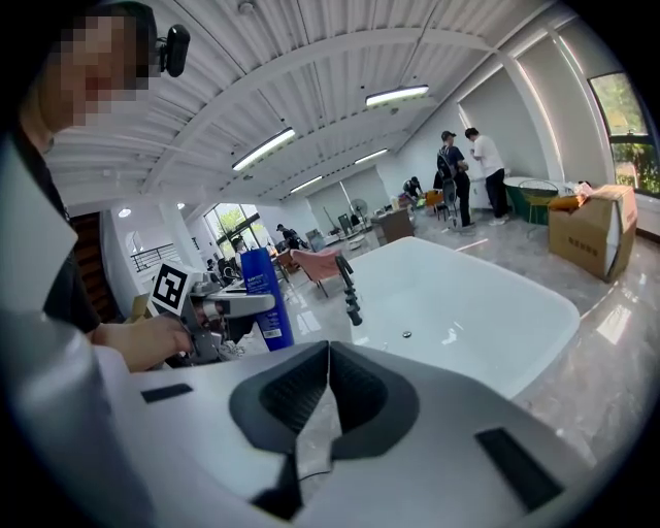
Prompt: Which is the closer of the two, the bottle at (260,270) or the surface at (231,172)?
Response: bottle at (260,270)

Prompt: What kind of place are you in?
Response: A large indoor workspace

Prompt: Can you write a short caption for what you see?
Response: A person holds a gripper device with a blue bottle beside a white tabletop while others work in the background.

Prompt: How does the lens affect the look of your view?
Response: The wide fisheye lens curves the scene and leaves the corners dark.

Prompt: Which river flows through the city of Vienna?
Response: The Danube

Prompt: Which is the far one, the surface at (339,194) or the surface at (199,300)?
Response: surface at (339,194)

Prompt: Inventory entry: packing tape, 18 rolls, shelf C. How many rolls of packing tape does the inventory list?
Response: 18 rolls

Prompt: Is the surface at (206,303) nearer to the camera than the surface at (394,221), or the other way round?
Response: surface at (206,303)

